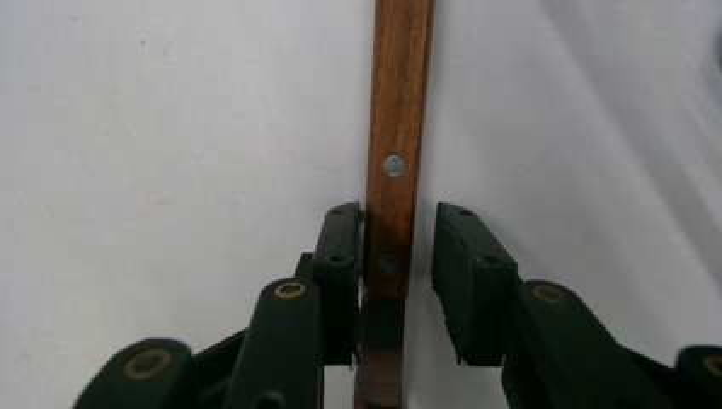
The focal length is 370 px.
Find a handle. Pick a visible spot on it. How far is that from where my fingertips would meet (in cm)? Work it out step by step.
Where the fingertips would meet: at (390, 226), depth ≈ 11.2 cm
Handle: at (395, 128), depth ≈ 8.6 cm
Ahead = object depth - fingertip depth = 8.6 - 11.2 = -2.6 cm
Right of the fingertips ≈ -0.1 cm
Down from the fingertips ≈ -2.4 cm
Total distance = √(ahead² + right² + down²) = √((-2.6)² + (-0.1)² + (-2.4)²) = 3.5 cm
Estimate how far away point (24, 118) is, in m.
0.111
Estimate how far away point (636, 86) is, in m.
0.106
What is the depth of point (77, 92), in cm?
11.0
